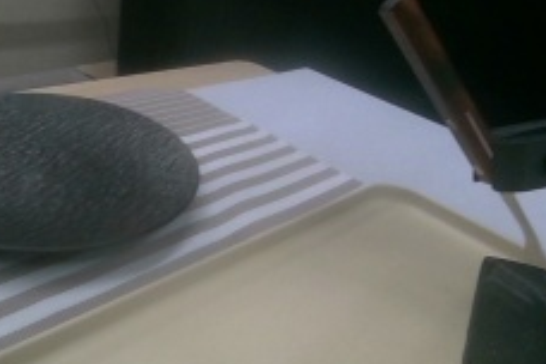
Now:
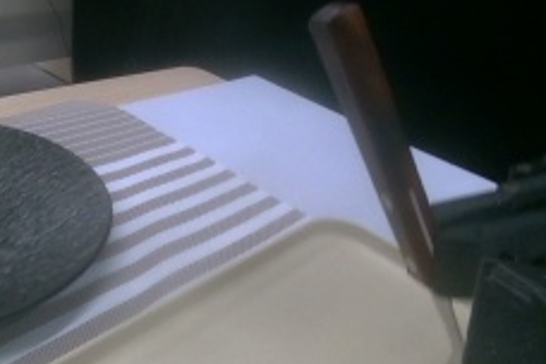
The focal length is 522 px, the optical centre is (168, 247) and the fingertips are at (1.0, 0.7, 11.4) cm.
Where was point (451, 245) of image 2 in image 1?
[506, 150]
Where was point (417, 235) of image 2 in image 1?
[479, 147]
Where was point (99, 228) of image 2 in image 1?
[187, 184]
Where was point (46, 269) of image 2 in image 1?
[148, 211]
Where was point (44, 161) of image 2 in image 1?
[133, 129]
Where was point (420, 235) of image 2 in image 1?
[480, 147]
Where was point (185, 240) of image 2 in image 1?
[259, 198]
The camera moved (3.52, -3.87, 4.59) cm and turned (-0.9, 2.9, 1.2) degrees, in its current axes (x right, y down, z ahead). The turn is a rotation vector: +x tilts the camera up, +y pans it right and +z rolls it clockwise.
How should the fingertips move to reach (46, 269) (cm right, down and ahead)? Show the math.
Same point in image 1: (148, 211)
Lens distortion: small
Corrected for the turn = (148, 211) rotated by (0.9, -2.9, -1.2) degrees = (121, 203)
Disparity in x = 121 - 46 = 75 px
Pixels from centre = 121 - 168 = -47 px
Depth = (focal length * move right - pixels from centre * move ahead) / disparity = (522 * 3.52 - (-47) * 4.59) / 75 = (1837.44 - (-215.73)) / 75 = 2053.17 / 75 = 27.4 cm
Right of the camera = (x - centre x) * depth / focal length = (46 - 168) * 27.4 / 522 = -6.4 cm
Down from the camera = (y - centre y) * depth / focal length = (269 - 247) * 27.4 / 522 = 1.2 cm
Offset = (right, down, depth) - fingertips = (-6.4, 1.2, 27.4) - (1.0, 0.7, 11.4) = (-7.4, 0.5, 16.0) cm
Would closing now pinch that exact spot? no
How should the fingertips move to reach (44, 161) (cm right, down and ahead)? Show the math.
Same point in image 1: (133, 129)
Lens distortion: small
Corrected for the turn = (133, 129) rotated by (0.9, -2.9, -1.2) degrees = (104, 121)
Disparity in x = 104 - 44 = 60 px
Pixels from centre = 104 - 168 = -64 px
Depth = (focal length * move right - pixels from centre * move ahead) / disparity = (522 * 3.52 - (-64) * 4.59) / 60 = (1837.44 - (-293.76)) / 60 = 2131.2 / 60 = 35.5 cm
Right of the camera = (x - centre x) * depth / focal length = (44 - 168) * 35.5 / 522 = -8.4 cm
Down from the camera = (y - centre y) * depth / focal length = (161 - 247) * 35.5 / 522 = -5.8 cm
Offset = (right, down, depth) - fingertips = (-8.4, -5.8, 35.5) - (1.0, 0.7, 11.4) = (-9.4, -6.5, 24.1) cm
Would closing now pinch that exact spot? no
